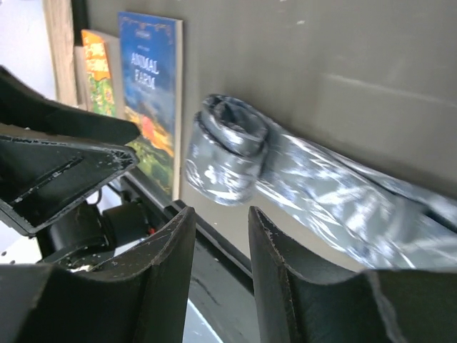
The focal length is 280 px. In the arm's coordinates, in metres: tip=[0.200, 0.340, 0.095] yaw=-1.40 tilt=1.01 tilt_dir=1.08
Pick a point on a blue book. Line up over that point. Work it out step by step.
Blue book: at (151, 38)
Going straight down, the gripper lands at: (304, 182)
Offset right in the picture: about -0.205 m
Offset up in the picture: about 0.110 m
Picture right, in the arm's axes = (cos(yaw), sin(yaw)) = (cos(-1.40), sin(-1.40)) = (0.170, -0.985)
Picture up, in the arm's axes = (-sin(yaw), cos(yaw)) = (0.985, 0.170)
Move = offset right * picture right + offset up * picture up = -0.205 * (0.170, -0.985) + 0.110 * (0.985, 0.170) = (0.074, 0.221) m
Target = tip + move = (0.200, 0.340) + (0.074, 0.221) = (0.274, 0.561) m
Distance to move = sqrt(0.074^2 + 0.221^2) = 0.233 m
Lined up to begin with (within 0.02 m)? 0.233 >= 0.02, so no
